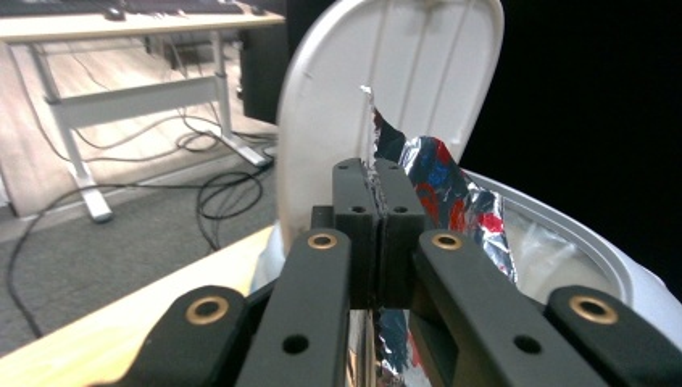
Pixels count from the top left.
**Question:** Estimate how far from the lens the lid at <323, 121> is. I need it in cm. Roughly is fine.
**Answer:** 14 centimeters or so.

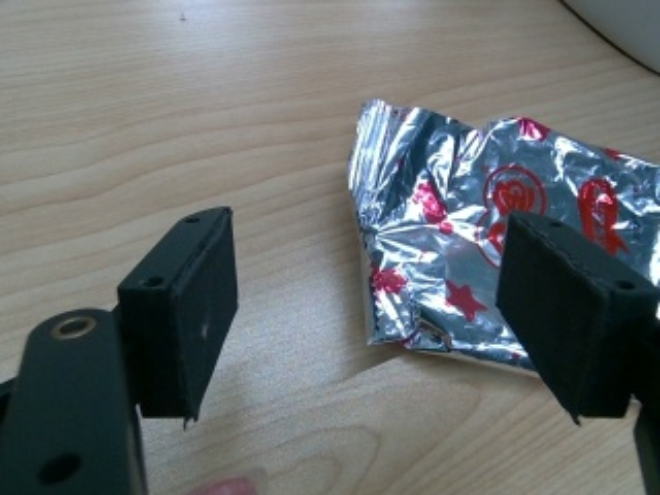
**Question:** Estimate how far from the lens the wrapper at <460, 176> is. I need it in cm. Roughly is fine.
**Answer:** 17 centimeters or so.

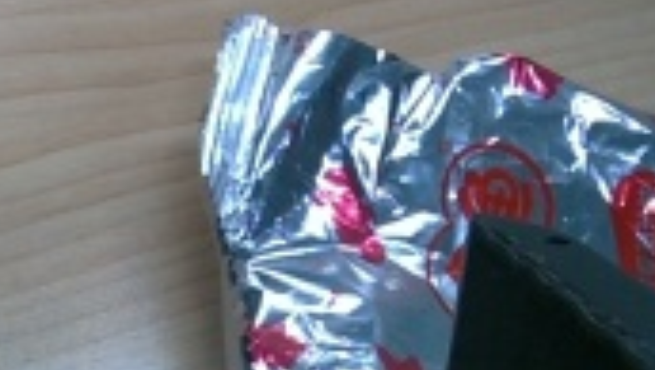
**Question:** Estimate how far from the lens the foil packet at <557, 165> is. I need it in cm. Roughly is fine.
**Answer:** 19 centimeters or so.

